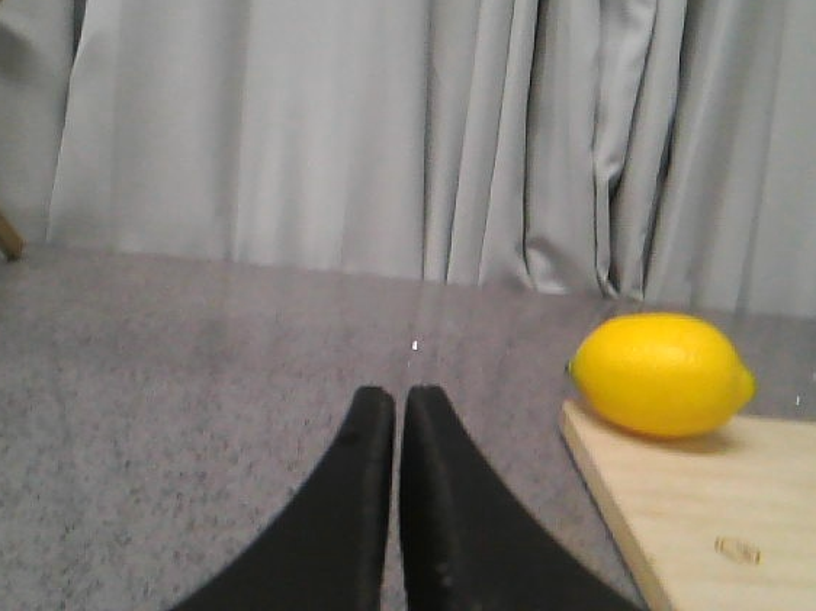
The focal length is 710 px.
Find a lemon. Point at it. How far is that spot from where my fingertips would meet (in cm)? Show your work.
Where the fingertips would meet: pixel (399, 436), depth ≈ 11.6 cm
Lemon: pixel (662, 372), depth ≈ 35.4 cm
Ahead = object depth - fingertip depth = 35.4 - 11.6 = 23.8 cm
Right of the fingertips ≈ 12.9 cm
Down from the fingertips ≈ 3.5 cm
Total distance = sqrt(ahead^2 + right^2 + down^2) = sqrt(23.8^2 + 12.9^2 + 3.5^2) = 27.3 cm
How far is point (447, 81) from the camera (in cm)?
71.5
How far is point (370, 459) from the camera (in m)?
0.09
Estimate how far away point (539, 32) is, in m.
0.69
